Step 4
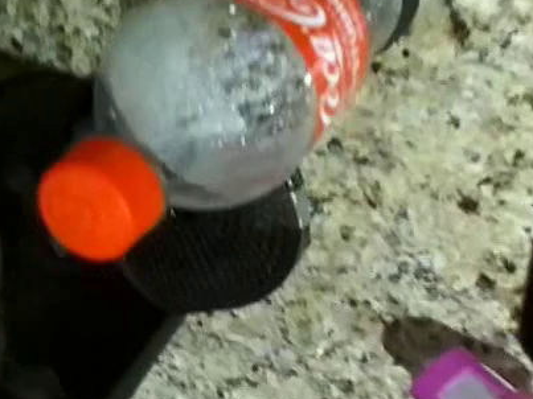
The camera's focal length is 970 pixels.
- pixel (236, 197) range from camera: 12 inches.
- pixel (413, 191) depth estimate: 19 inches.
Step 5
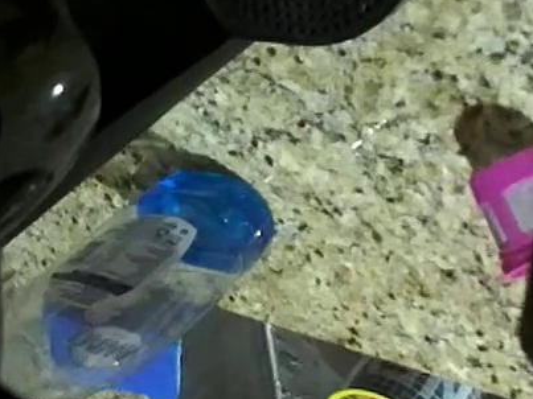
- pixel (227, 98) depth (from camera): 22 inches.
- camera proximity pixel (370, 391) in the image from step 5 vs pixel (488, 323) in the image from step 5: Pixel (488, 323) in the image from step 5.
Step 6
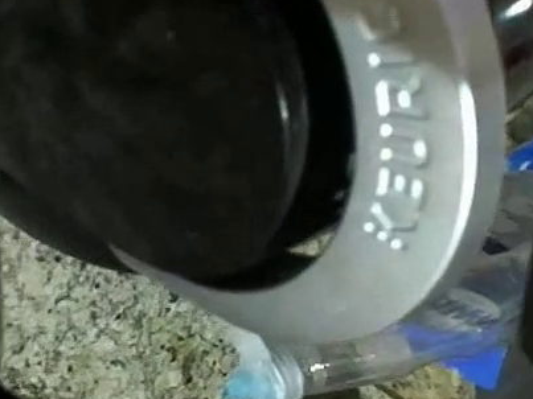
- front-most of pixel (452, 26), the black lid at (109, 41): Pixel (452, 26).
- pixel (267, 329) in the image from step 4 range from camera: 22 inches.
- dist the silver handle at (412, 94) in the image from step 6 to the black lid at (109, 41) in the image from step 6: 3 inches.
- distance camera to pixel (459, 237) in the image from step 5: 20 inches.
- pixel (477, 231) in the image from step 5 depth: 20 inches.
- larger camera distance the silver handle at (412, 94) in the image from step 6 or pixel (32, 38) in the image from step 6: Pixel (32, 38) in the image from step 6.
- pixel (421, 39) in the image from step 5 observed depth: 18 inches.
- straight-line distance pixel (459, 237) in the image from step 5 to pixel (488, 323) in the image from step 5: 2 inches.
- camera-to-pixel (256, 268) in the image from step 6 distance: 9 inches.
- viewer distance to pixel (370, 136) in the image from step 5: 20 inches.
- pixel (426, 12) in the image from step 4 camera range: 17 inches.
